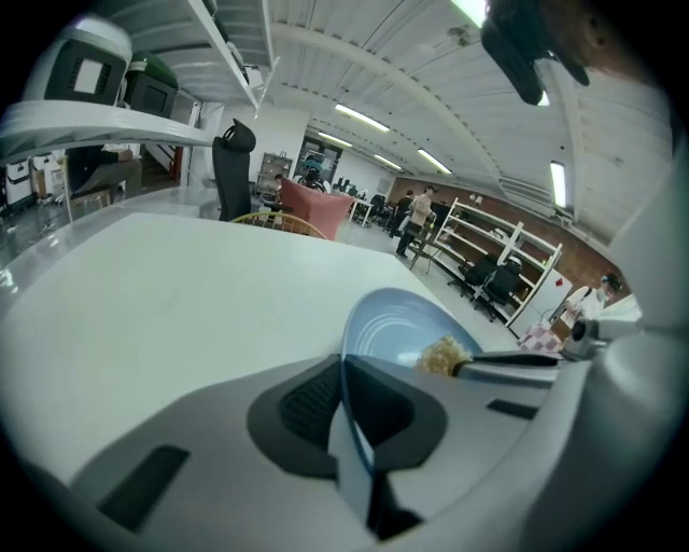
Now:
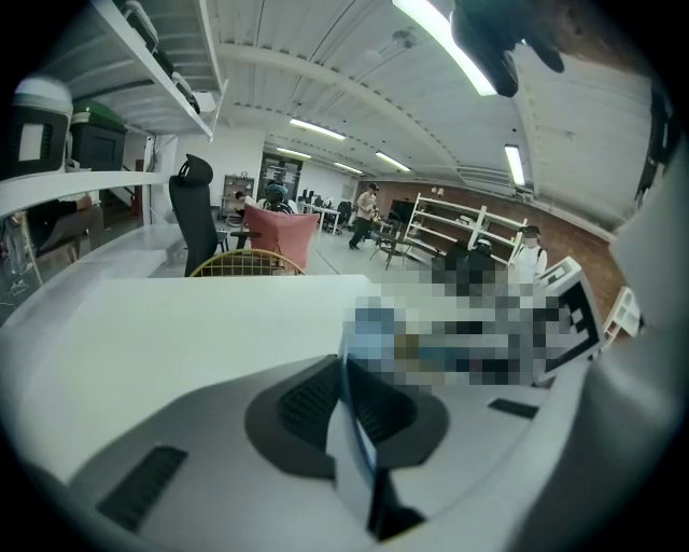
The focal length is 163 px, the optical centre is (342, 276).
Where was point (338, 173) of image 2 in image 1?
[377, 166]
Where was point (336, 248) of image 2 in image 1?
[363, 239]
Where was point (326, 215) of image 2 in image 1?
[359, 205]
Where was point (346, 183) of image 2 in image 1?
[383, 177]
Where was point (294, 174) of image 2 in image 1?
[332, 161]
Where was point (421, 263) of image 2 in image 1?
[447, 270]
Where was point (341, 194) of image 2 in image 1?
[377, 188]
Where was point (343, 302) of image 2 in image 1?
[371, 272]
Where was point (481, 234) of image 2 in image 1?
[513, 251]
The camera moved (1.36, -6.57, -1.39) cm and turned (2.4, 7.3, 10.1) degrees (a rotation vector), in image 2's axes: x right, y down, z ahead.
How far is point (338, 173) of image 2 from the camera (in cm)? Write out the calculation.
Same point in image 1: (377, 166)
Lens distortion: too large to triangulate
Depth ≈ 524.8 cm
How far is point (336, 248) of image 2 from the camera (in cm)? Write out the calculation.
Same point in image 1: (363, 239)
Lens distortion: small
Corrected for the turn = (363, 239) rotated by (-2.4, -7.3, -10.1) degrees = (336, 245)
Shift in y = 245 − 248 = -3 px, too small to triangulate
Depth ≈ 370.8 cm
